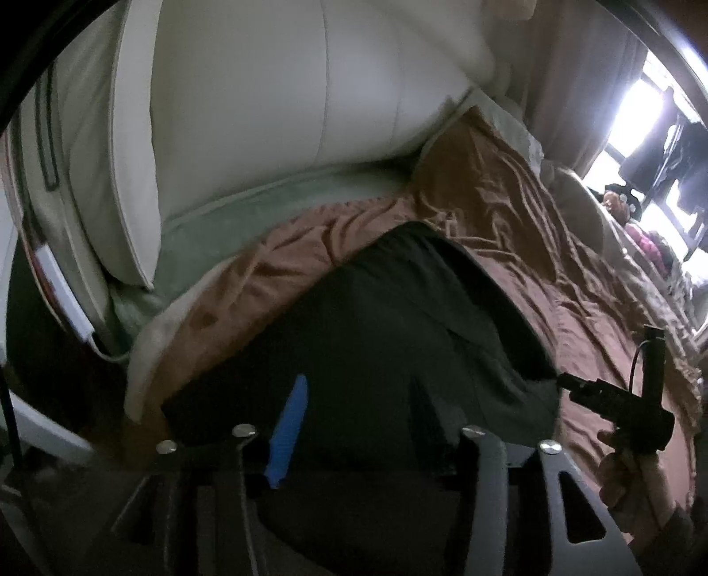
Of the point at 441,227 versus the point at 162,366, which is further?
the point at 441,227

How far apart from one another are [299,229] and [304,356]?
233 millimetres

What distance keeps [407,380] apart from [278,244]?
0.22m

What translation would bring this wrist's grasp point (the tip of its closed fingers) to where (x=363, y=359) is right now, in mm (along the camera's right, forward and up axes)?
(5, 55, -2)

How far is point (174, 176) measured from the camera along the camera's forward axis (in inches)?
9.26

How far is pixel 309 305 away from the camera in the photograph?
0.686ft

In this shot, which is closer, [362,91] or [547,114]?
[362,91]

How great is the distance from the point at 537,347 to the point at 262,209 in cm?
41.1

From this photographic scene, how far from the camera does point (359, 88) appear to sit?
355 millimetres

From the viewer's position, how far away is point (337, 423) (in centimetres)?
14.6

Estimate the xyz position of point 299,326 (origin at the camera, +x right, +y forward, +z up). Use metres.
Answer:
(-0.039, 0.187, -0.014)

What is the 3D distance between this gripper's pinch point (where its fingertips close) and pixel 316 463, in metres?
0.06

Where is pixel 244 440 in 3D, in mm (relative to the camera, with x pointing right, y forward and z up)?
(-33, 70, -40)

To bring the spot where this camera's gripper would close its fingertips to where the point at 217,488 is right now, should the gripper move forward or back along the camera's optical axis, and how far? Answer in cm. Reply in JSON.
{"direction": "back", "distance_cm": 8.1}

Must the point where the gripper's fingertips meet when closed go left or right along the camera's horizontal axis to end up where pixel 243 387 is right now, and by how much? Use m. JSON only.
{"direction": "left", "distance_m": 0.064}

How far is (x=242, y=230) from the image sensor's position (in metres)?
0.33

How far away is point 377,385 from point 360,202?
37.7 cm

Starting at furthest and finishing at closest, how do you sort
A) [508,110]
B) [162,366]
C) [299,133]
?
[508,110], [299,133], [162,366]

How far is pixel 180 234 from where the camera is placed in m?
0.29

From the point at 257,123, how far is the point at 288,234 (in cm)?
15.8

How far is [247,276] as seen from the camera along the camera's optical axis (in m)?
0.26

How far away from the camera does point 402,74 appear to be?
409 mm

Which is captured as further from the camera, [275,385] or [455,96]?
[455,96]

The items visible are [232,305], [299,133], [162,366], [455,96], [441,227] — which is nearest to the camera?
[162,366]

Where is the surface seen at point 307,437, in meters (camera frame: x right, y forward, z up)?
(-0.026, 0.137, -0.072)

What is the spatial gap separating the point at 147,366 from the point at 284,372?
0.454 feet

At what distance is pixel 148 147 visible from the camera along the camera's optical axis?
150 mm
